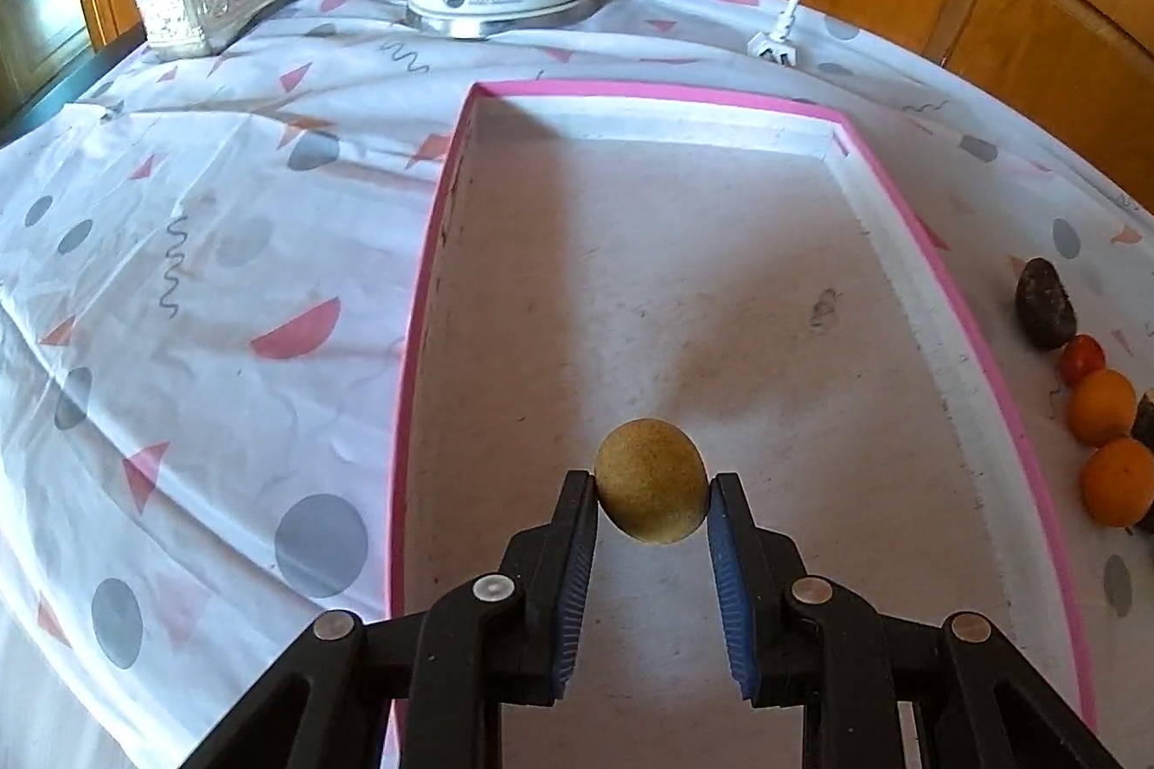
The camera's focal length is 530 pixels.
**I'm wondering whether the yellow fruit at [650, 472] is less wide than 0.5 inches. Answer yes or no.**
no

